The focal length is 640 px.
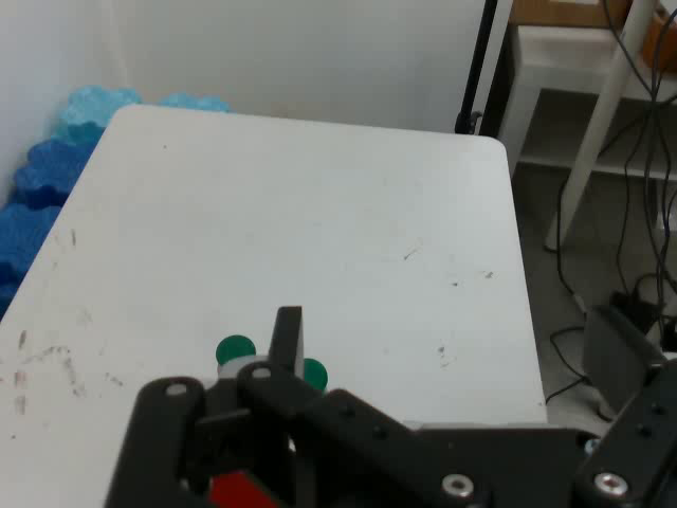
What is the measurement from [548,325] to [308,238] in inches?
31.50

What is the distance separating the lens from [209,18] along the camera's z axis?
1.29m

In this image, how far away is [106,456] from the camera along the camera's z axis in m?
0.62

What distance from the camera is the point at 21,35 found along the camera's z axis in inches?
38.48

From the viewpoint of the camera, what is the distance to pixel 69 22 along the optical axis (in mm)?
1123

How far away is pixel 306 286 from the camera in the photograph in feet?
2.52

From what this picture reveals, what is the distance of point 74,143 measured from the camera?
1069mm

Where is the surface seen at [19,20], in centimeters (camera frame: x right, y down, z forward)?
(-48.3, -35.2, 97.3)

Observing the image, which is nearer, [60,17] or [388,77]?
[60,17]

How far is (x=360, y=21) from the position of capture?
4.214 ft

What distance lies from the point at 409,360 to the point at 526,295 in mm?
176

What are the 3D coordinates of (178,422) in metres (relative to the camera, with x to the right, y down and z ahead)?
(-0.029, 0.031, 0.116)

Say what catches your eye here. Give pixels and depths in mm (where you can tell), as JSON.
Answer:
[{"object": "green caps", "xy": [234, 348], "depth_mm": 584}, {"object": "red bowl", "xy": [238, 493]}]

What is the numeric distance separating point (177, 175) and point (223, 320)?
264 millimetres

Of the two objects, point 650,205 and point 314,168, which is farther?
point 650,205

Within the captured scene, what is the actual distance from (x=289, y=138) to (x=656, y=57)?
0.64 meters

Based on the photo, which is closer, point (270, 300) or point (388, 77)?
point (270, 300)

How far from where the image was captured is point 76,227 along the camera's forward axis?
0.82 m
